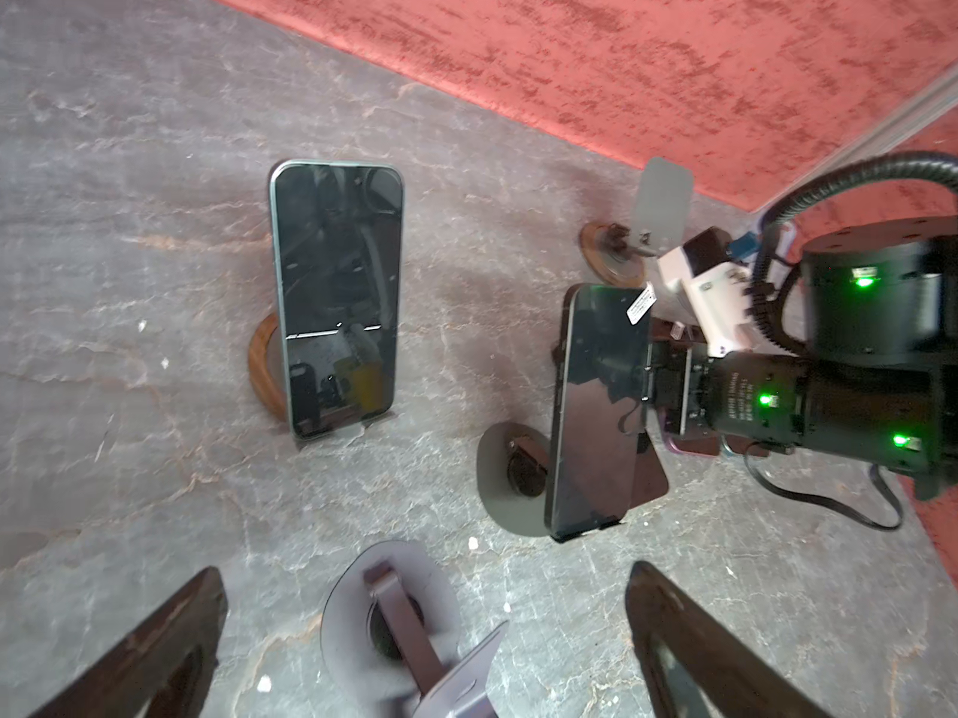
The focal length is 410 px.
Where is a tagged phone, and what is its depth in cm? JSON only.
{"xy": [336, 203], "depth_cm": 20.0}
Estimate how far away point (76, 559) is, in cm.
20.5
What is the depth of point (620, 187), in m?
0.582
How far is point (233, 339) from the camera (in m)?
0.281
